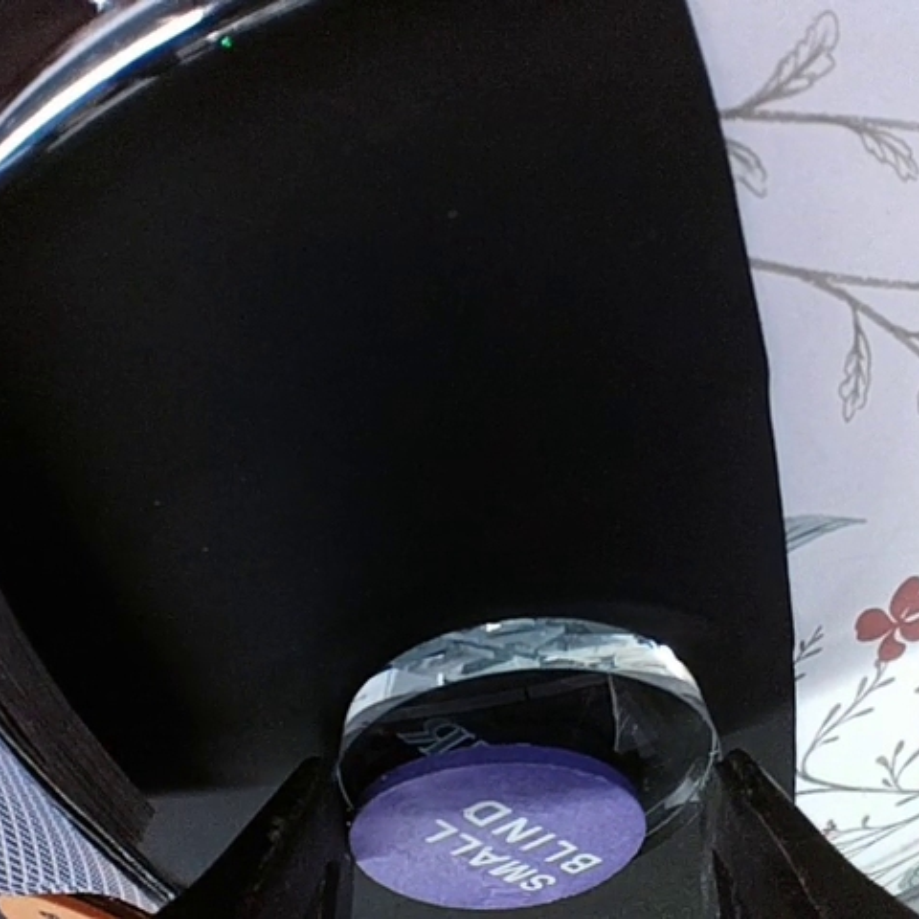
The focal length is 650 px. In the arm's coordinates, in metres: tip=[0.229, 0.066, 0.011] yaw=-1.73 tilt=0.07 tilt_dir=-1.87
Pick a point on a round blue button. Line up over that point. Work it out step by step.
Round blue button: at (498, 776)
Going straight down, the gripper lands at: (527, 789)
Gap right in the picture ~ -0.005 m
Gap up in the picture ~ 0.015 m
Picture right, in the arm's axes = (cos(yaw), sin(yaw)) = (cos(-1.73), sin(-1.73)) = (-0.159, -0.987)
Picture up, in the arm's axes = (-sin(yaw), cos(yaw)) = (0.987, -0.159)
Move = gap right * picture right + gap up * picture up = -0.005 * (-0.159, -0.987) + 0.015 * (0.987, -0.159) = (0.016, 0.003) m
Target = tip + move = (0.229, 0.066) + (0.016, 0.003) = (0.245, 0.069) m
Length of the move = sqrt(0.016**2 + 0.003**2) = 0.016 m
Lined up already (within 0.02 m)? 0.016 < 0.02, so yes
